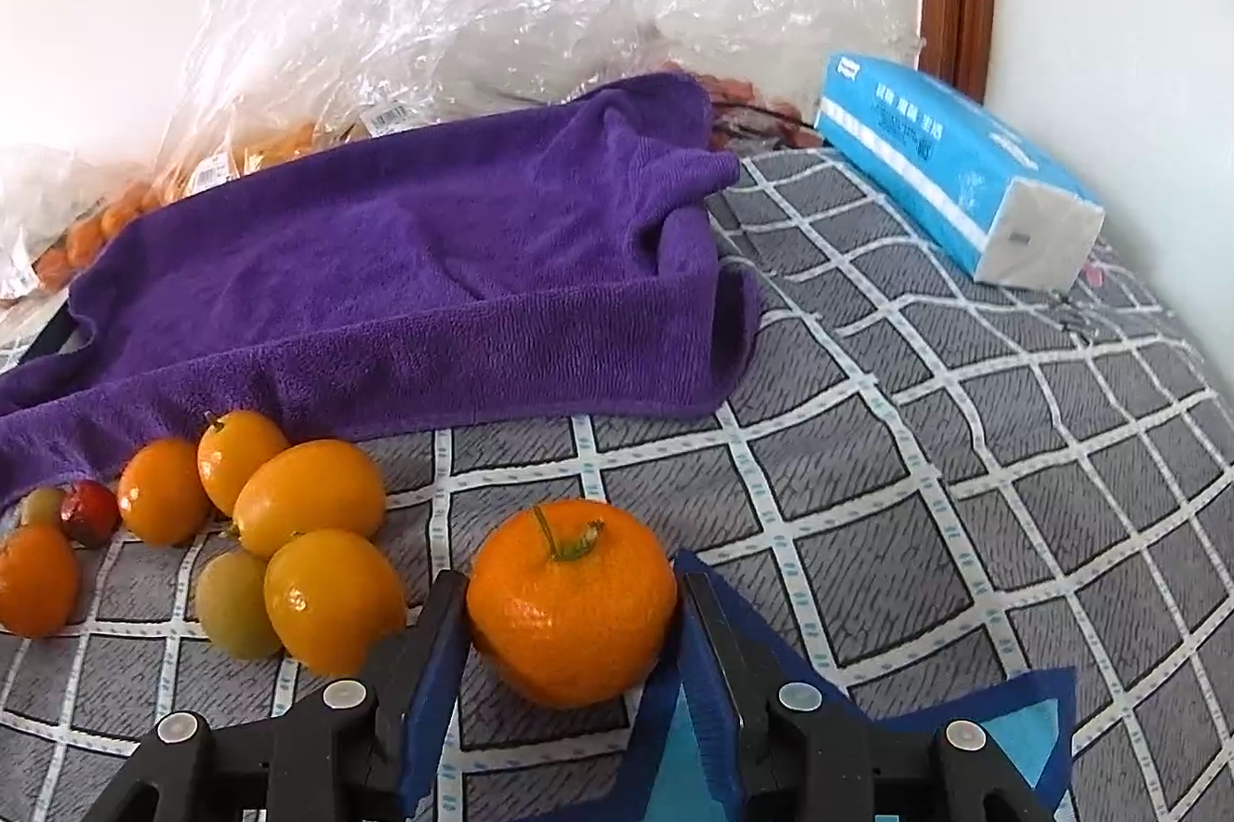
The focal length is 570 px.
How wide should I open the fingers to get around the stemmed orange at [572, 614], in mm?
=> 39 millimeters
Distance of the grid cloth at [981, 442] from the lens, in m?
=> 0.141 meters
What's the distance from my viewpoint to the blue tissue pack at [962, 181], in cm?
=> 18.2 centimeters
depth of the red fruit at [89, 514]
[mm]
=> 147 millimeters
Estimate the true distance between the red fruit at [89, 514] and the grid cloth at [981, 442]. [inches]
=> 11.6 inches
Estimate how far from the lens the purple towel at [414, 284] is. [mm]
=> 220 millimeters
